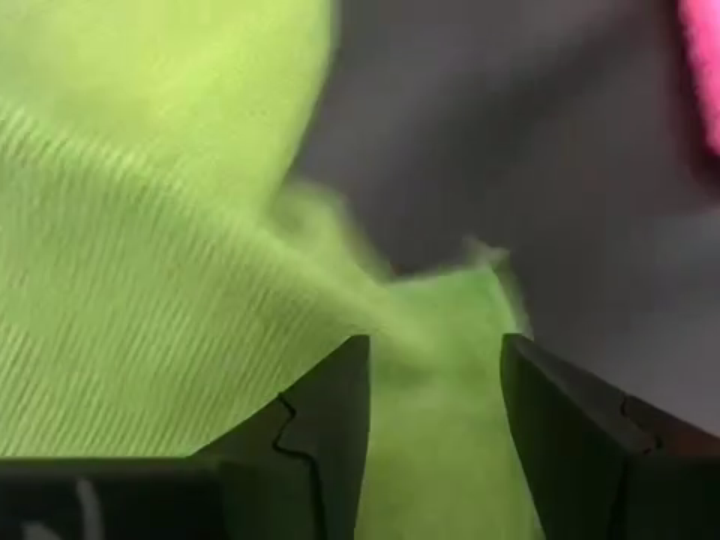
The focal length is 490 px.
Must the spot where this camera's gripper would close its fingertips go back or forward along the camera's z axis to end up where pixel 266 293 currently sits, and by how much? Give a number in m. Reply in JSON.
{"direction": "forward", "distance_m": 0.040}

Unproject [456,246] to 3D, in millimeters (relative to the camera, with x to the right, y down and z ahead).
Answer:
(35, -8, 172)

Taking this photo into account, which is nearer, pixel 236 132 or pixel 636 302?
pixel 236 132

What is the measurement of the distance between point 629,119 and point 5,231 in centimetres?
22.8

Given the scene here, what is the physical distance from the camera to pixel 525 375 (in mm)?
88

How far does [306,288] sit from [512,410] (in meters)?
0.077

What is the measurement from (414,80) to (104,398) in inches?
5.54

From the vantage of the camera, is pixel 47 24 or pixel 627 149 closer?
pixel 47 24

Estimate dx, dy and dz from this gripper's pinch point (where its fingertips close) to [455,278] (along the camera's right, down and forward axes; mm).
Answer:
(16, -17, 62)

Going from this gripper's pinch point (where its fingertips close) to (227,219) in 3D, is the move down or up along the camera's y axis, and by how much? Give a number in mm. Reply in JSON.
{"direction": "up", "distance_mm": 35}

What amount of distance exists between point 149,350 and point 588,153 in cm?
17.8

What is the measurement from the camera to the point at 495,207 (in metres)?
0.179

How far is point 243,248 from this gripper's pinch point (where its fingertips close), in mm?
71

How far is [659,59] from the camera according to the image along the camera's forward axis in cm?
21.0

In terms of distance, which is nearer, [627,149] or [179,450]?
[179,450]

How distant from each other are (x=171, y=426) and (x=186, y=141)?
0.082 m

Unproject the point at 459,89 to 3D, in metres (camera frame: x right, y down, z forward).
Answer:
(0.037, -0.067, 0.178)

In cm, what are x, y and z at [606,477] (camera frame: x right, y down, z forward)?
(3.3, 2.7, 6.1)

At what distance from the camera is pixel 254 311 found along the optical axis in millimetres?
147

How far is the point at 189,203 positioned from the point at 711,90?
233 mm

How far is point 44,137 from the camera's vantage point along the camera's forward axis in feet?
0.445

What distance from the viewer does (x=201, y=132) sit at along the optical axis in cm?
14.9

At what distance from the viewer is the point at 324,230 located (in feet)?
0.527

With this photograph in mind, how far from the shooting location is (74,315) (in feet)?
0.447

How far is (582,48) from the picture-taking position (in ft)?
0.647
